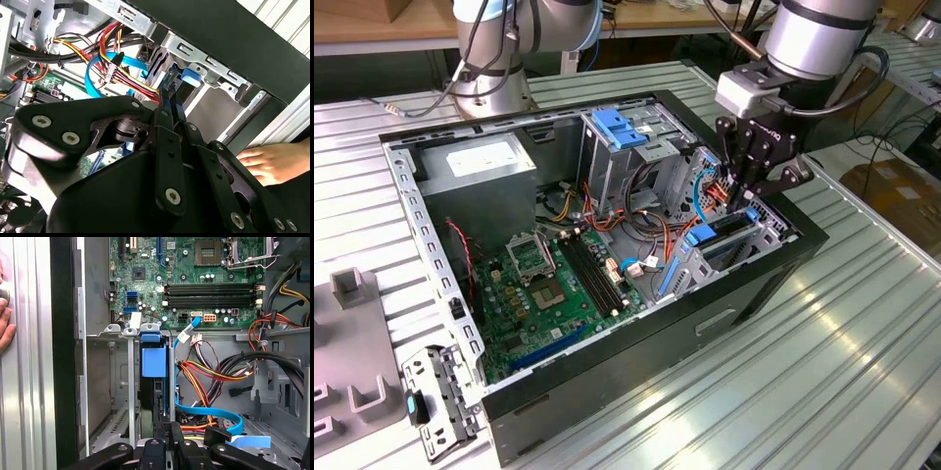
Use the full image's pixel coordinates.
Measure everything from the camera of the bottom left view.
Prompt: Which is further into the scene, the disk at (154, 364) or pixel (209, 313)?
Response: pixel (209, 313)

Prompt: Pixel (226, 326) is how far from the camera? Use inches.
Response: 12

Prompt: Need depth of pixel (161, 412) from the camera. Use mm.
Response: 183

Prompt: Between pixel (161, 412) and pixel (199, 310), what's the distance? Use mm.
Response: 189

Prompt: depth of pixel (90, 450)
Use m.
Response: 0.18

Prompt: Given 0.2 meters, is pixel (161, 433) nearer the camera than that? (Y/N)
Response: Y

